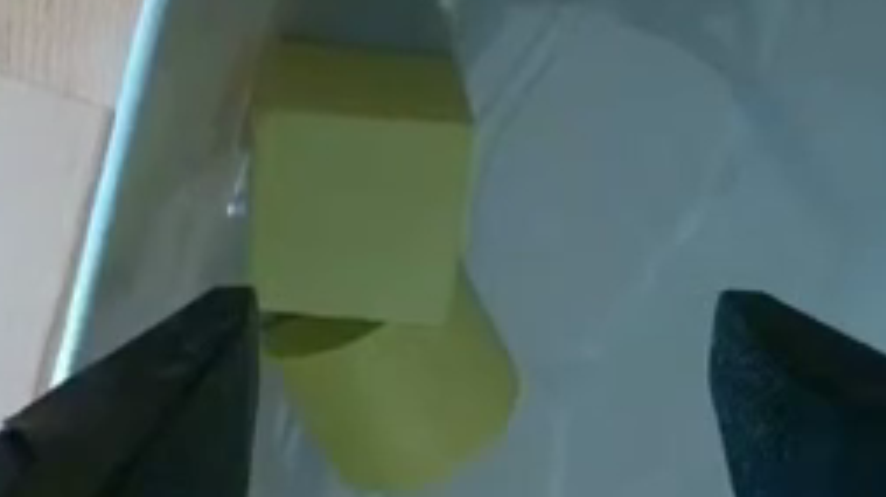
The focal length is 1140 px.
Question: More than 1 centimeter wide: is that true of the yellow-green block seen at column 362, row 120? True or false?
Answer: True

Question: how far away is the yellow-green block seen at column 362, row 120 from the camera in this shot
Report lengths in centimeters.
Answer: 14.5 centimeters

